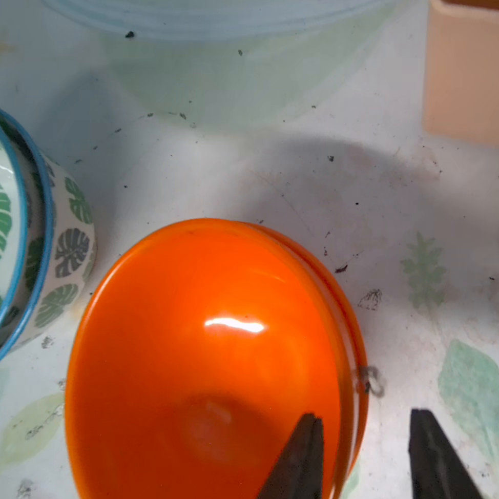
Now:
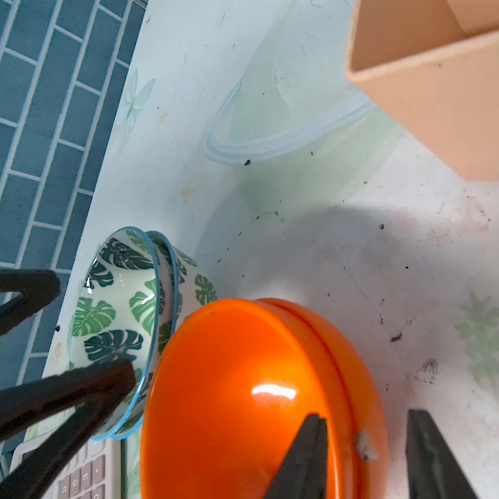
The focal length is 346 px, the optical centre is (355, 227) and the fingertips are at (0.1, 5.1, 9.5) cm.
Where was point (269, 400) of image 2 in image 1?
[224, 333]
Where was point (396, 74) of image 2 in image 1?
[490, 23]
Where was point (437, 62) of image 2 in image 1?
out of view
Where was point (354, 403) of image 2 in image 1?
[356, 340]
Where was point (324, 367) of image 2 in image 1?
[333, 300]
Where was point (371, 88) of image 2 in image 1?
[449, 25]
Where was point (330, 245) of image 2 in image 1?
[264, 168]
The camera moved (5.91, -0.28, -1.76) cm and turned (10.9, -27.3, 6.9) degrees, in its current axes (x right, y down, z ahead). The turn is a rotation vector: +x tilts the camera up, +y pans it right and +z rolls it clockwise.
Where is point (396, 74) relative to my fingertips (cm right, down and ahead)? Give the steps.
In image 1: (490, 23)
Lens distortion: small
Corrected for the turn = (490, 23) rotated by (-10.9, 27.3, -6.9) degrees = (678, 23)
Shift in x = 678 - 396 = 282 px
Pixels from centre = 678 - 355 = 323 px
Depth = (focal length · move right - pixels from centre · move ahead) / shift = (346 · 5.91 - 323 · (-1.76)) / 282 = (2044.86 - (-568.48)) / 282 = 2613.34 / 282 = 9.3 cm
Right of the camera ≈ 1.1 cm
Down from the camera ≈ -3.8 cm
Offset = (right, down, depth) - fingertips = (1.1, -3.8, 9.3) - (0.1, 5.1, 9.5) = (1.0, -8.9, -0.2) cm
Between the fingers? no
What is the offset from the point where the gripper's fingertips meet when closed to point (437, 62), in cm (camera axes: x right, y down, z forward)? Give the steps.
In image 1: out of view, so can't triangulate
Depth ≈ 8.3 cm
Right of the camera ≈ 2.0 cm
Down from the camera ≈ -3.7 cm
Offset = (right, down, depth) - fingertips = (2.0, -3.7, 8.3) - (0.1, 5.1, 9.5) = (1.9, -8.8, -1.2) cm
Between the fingers? no
